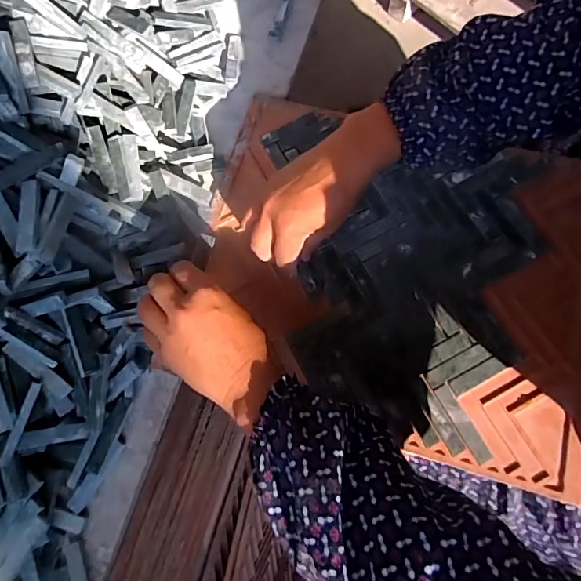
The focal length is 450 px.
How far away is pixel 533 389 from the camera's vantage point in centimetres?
38.3

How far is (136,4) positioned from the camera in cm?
41.4

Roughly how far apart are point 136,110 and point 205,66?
110 mm

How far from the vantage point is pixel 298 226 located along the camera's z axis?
34.3 centimetres

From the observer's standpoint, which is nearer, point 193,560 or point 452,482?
point 452,482

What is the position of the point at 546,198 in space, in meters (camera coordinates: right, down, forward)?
(0.233, -0.085, 0.413)

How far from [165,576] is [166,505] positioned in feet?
0.22

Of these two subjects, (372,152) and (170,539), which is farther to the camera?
(170,539)

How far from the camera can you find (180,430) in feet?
1.84

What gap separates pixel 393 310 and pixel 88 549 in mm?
316

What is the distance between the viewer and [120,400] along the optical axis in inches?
15.66

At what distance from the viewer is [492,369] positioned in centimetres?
38.7

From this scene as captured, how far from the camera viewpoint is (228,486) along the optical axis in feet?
1.84

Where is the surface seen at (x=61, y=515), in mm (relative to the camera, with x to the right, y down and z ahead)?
(-188, 182, 385)

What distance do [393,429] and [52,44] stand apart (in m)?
0.43

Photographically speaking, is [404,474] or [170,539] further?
[170,539]

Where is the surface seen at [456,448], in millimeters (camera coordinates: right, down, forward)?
(131, 123, 376)

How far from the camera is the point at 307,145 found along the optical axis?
43.9 cm

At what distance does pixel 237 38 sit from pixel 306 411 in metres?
0.39

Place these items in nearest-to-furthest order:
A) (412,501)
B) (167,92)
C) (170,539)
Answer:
(412,501) < (167,92) < (170,539)

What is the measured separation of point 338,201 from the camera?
13.34 inches

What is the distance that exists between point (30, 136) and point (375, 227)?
306 millimetres

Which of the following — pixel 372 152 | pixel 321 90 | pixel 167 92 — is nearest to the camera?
pixel 372 152
